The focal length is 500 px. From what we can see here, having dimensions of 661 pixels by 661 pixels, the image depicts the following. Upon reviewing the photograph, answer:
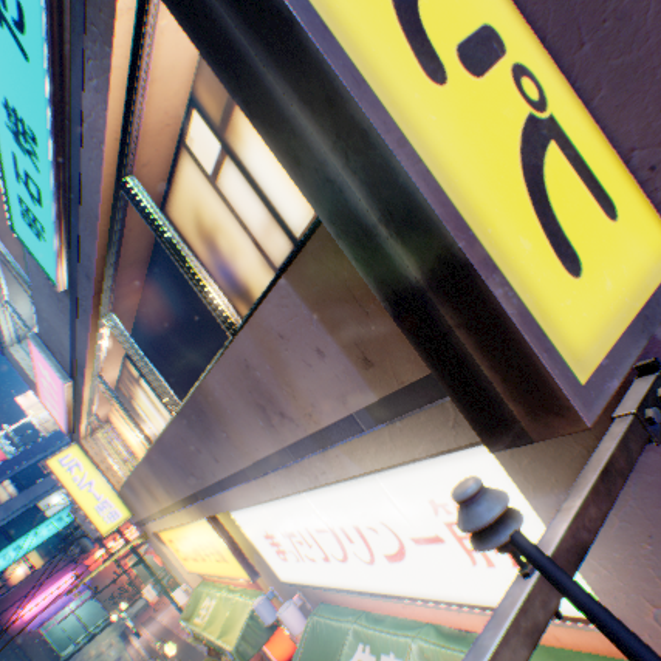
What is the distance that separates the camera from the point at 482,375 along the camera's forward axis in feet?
3.70

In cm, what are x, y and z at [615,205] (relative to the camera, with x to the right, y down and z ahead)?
(80, -35, 137)

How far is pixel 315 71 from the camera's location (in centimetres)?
107

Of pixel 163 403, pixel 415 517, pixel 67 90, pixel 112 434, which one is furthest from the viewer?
pixel 112 434

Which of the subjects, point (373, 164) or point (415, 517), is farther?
point (415, 517)

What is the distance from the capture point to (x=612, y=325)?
115 cm

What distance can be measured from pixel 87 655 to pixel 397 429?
42.2 m

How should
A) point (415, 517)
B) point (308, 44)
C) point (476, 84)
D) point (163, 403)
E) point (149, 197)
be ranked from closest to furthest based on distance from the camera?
point (308, 44) < point (476, 84) < point (415, 517) < point (149, 197) < point (163, 403)

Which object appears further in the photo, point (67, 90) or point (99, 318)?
point (99, 318)

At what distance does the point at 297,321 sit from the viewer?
3.14 metres

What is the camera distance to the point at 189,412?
18.4 ft

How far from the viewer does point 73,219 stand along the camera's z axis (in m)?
5.07

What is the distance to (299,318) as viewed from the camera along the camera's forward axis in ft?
10.2

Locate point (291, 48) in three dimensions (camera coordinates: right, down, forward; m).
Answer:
(-0.08, -0.58, 1.09)

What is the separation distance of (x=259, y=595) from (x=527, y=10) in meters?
9.39

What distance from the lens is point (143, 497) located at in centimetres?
1097

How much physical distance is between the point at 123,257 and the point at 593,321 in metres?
5.27

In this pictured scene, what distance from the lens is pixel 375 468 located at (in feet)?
11.0

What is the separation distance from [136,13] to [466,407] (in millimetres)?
3006

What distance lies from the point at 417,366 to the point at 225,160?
2.38 metres

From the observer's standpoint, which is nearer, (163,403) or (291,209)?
(291,209)

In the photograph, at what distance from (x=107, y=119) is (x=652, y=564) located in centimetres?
414

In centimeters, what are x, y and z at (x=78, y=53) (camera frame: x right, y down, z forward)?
(-160, -176, 345)
